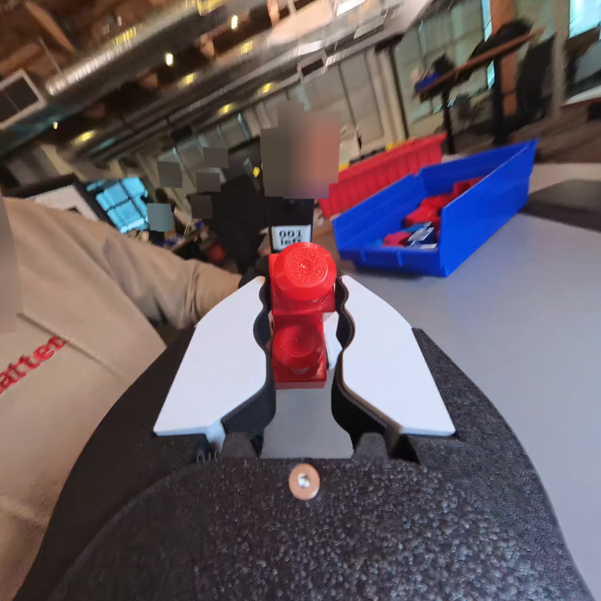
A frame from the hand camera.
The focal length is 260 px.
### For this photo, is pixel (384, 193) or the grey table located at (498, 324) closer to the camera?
The grey table located at (498, 324)

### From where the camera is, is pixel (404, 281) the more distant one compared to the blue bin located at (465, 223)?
Yes

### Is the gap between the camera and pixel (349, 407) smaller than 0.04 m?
No

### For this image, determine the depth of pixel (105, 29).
317.9 cm

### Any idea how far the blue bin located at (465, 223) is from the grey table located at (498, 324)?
15.5 cm

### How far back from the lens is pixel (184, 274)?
42.7 cm

